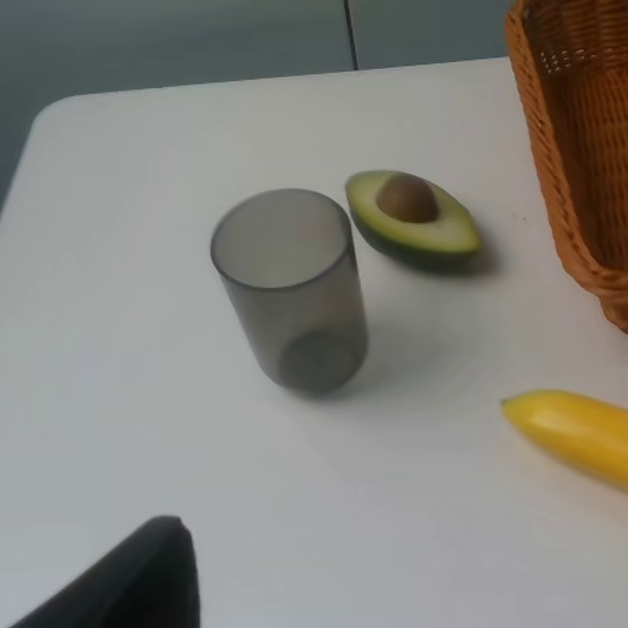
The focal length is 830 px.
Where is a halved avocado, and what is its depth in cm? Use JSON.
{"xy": [411, 219], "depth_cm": 49.8}
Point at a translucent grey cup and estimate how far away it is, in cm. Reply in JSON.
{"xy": [291, 289], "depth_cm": 38.6}
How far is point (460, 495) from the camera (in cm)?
42.3
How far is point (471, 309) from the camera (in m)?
0.498
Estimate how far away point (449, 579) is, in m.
0.396
